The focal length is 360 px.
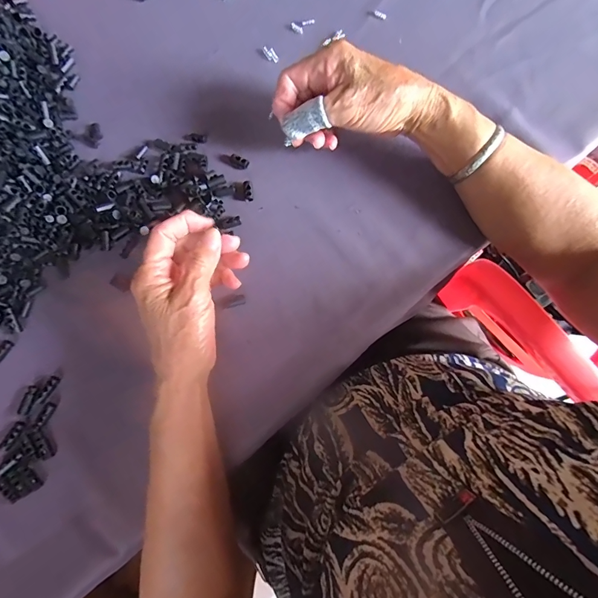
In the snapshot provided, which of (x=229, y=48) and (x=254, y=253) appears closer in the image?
(x=254, y=253)

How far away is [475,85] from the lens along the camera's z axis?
0.38m

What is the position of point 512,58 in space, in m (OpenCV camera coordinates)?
(0.224, -0.253, 0.382)

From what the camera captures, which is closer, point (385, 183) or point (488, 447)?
point (488, 447)

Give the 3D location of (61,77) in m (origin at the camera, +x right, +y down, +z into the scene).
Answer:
(-0.247, -0.230, 0.377)

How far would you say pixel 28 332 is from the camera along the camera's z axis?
338 mm

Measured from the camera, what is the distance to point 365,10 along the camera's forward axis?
400mm

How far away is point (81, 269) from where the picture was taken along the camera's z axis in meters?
0.35

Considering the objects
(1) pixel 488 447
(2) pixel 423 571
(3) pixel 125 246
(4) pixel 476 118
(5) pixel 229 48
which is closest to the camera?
(2) pixel 423 571

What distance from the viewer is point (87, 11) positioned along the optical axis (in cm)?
39.2

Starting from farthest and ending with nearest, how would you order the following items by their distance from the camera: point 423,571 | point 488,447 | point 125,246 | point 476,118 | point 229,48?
point 229,48
point 125,246
point 476,118
point 488,447
point 423,571

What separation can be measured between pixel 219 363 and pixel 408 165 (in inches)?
10.43

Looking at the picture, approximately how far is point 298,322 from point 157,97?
0.28 metres

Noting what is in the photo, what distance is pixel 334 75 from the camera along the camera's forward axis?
0.29 metres

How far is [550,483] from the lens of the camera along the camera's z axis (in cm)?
19.6

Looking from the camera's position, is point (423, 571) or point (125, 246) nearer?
point (423, 571)

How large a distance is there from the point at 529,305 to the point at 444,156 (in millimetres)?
171

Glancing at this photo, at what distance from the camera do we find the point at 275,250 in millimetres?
346

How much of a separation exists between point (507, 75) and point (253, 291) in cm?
34.7

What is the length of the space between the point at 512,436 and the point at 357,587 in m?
0.13

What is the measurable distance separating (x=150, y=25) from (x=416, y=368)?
454 mm

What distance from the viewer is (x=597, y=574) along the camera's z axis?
160 millimetres

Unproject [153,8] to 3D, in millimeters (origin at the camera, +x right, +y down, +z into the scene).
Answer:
(-158, -314, 394)
